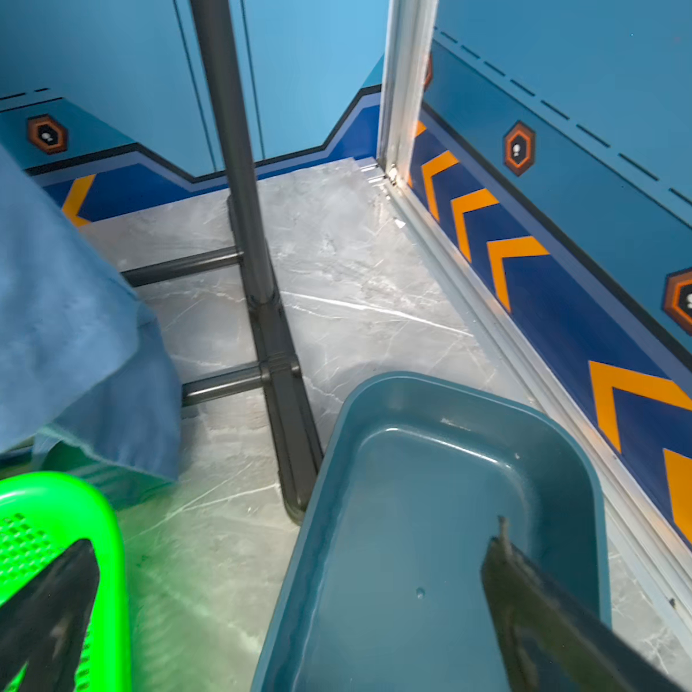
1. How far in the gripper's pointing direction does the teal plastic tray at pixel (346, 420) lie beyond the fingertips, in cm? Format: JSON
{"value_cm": 16.6}
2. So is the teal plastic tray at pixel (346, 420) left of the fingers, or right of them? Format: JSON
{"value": "right"}
